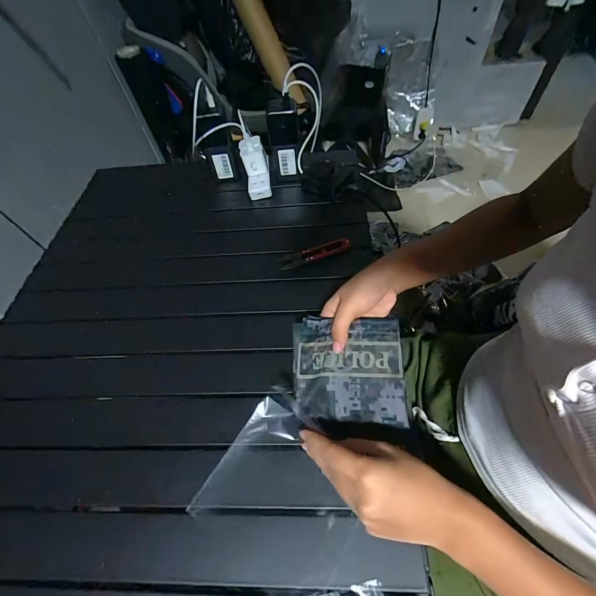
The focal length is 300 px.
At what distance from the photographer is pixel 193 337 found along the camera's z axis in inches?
16.52

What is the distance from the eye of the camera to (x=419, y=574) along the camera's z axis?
26.5 cm

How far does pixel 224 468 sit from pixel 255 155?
19.84 inches

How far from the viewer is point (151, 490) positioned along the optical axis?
12.61 inches

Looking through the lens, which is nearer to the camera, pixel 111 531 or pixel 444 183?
pixel 111 531

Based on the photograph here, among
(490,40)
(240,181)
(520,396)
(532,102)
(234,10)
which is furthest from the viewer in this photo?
(532,102)

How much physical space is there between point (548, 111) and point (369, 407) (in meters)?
1.727

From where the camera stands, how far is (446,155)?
1259 mm

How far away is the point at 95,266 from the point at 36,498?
0.325 metres

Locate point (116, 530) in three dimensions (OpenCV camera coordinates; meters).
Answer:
(-0.186, 0.238, 0.304)

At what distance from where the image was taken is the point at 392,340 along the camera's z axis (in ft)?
1.100

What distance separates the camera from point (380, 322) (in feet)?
1.111

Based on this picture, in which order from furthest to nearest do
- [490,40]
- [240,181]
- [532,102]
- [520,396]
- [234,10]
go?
[532,102] → [490,40] → [234,10] → [240,181] → [520,396]

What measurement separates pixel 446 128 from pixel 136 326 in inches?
61.23

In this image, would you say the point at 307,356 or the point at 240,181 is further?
the point at 240,181

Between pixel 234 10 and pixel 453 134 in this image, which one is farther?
pixel 453 134

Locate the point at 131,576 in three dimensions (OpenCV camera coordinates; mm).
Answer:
(-158, 265, 281)

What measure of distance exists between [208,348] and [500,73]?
158.4 centimetres

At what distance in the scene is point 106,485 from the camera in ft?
1.080

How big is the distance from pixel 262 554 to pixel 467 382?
0.280m

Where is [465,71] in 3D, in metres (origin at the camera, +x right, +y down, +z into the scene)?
(0.677, -0.916, 1.198)

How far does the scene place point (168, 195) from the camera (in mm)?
560

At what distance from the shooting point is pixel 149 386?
38.6cm
